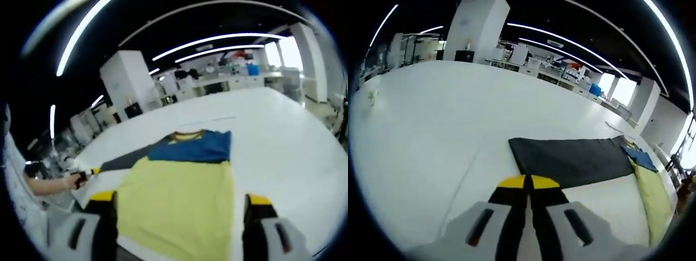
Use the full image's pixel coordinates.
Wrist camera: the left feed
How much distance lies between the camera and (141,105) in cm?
273.6

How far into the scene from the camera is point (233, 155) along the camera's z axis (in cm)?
29.4

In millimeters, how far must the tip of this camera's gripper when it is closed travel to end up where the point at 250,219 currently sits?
80

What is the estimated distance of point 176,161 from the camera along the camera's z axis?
36.2cm

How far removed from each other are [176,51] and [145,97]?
394.4 centimetres

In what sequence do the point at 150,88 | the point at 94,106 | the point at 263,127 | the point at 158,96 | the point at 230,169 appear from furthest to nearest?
the point at 94,106, the point at 150,88, the point at 158,96, the point at 263,127, the point at 230,169

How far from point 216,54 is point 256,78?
15.827 feet

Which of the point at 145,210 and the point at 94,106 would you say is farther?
the point at 94,106

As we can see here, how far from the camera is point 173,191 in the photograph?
0.266 meters

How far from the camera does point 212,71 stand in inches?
191.72

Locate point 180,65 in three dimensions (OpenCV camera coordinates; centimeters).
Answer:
(6.2, -434.1, 557.0)

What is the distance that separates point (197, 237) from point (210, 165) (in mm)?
190

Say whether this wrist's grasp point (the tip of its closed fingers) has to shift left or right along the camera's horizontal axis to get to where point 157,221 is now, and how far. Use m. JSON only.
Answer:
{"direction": "left", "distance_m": 0.058}

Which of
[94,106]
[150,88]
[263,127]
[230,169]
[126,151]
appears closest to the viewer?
[230,169]

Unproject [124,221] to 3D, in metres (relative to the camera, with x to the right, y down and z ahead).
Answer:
(-0.141, 0.206, 0.216)

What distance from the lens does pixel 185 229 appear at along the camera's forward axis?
17.2 centimetres

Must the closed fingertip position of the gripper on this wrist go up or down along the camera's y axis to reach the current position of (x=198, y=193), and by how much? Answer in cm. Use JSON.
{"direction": "down", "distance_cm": 6.3}

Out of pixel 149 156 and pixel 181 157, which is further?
pixel 149 156

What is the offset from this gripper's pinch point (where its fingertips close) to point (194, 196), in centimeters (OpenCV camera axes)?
(2.3, 7.0, 10.4)

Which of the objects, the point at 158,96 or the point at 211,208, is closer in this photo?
the point at 211,208

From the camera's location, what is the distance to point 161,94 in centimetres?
261.5

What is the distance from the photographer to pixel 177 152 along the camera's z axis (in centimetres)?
39.3

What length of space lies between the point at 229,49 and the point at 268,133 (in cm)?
696.6

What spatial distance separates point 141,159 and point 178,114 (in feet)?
1.620

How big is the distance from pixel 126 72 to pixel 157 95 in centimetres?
107.8

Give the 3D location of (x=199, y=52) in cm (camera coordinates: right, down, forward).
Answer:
(110.3, -487.3, 480.7)

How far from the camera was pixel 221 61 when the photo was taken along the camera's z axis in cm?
490.9
